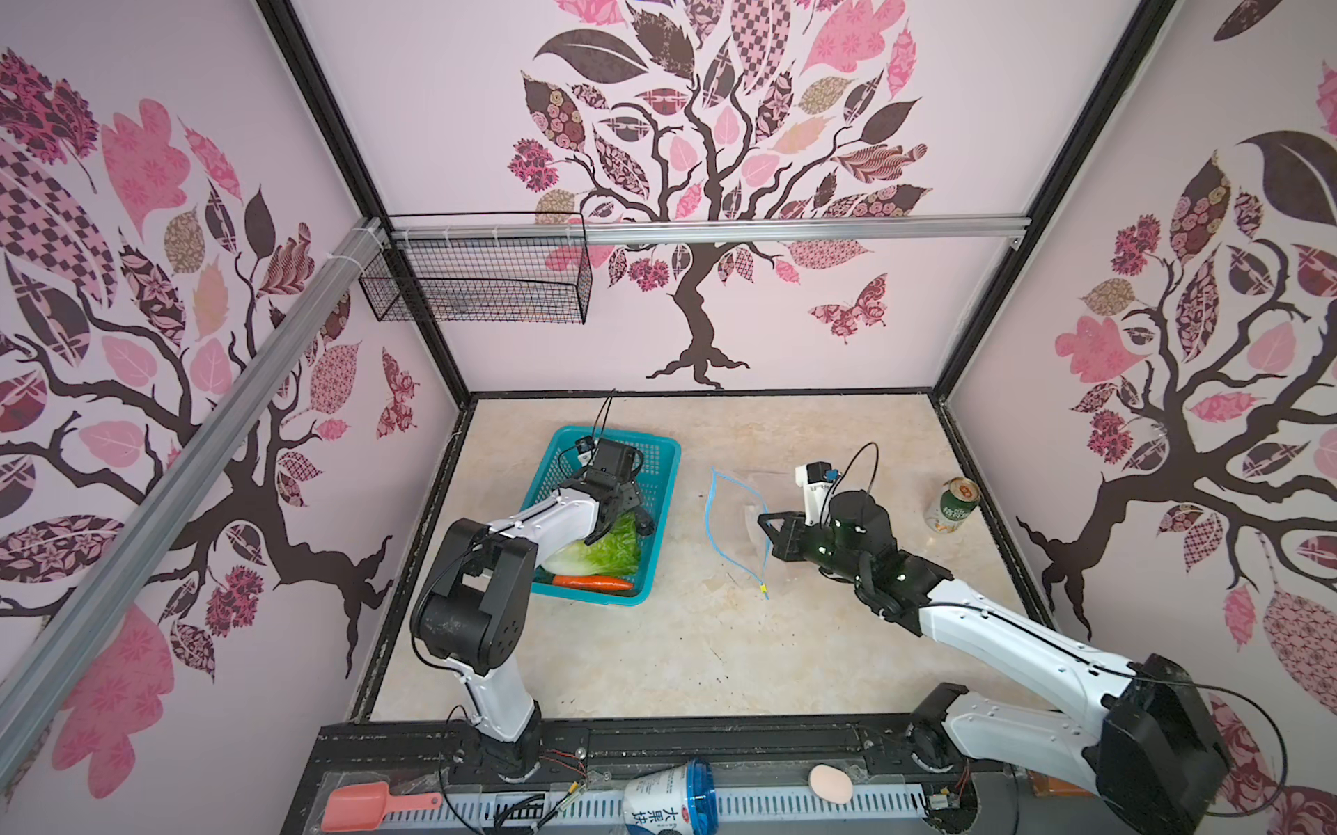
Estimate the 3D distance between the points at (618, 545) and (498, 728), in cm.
33.2
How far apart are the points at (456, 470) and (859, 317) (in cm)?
96.3
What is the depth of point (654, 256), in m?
1.010
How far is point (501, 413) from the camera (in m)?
1.227
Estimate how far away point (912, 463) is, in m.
1.112
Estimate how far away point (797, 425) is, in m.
1.180
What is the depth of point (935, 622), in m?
0.557
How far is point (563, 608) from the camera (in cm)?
90.4
